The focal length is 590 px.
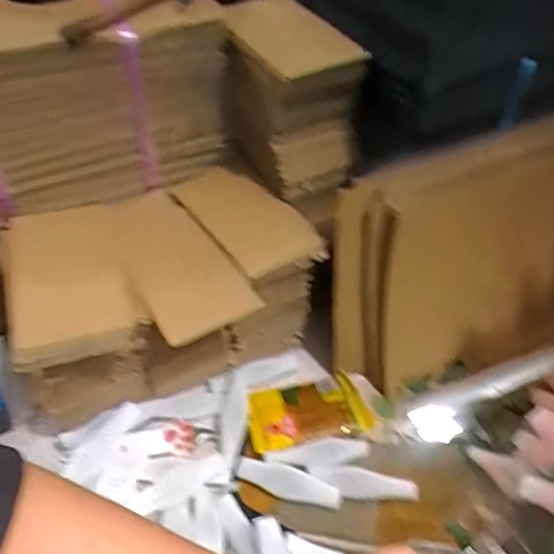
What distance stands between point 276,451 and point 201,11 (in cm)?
39.5

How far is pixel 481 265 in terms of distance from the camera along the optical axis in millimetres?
553

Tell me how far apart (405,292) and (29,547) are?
0.380 meters

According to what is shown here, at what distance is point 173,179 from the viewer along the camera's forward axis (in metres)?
0.605

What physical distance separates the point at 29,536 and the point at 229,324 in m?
0.319

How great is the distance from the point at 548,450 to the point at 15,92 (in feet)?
1.726

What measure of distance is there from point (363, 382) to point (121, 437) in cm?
23.7

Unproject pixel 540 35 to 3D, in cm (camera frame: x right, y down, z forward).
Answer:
(21.2, -19.4, 47.3)

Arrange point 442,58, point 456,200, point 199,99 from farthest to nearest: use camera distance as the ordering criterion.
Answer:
point 199,99 > point 456,200 > point 442,58

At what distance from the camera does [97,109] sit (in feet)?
1.753

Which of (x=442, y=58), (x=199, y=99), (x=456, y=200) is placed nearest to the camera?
(x=442, y=58)

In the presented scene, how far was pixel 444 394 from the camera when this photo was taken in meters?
0.601

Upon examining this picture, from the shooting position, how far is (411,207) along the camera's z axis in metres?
0.490

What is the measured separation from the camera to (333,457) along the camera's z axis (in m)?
0.520

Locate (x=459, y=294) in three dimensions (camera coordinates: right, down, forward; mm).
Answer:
(174, 17, 560)

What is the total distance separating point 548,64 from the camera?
0.498 meters

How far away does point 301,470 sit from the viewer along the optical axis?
511 millimetres

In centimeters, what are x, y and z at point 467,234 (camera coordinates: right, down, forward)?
(17.2, -3.9, 52.8)

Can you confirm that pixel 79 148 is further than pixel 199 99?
No

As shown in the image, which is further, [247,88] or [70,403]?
[247,88]

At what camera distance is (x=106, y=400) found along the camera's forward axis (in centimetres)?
53.2

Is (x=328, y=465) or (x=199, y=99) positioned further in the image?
(x=199, y=99)

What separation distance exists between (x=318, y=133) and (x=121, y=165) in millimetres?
189
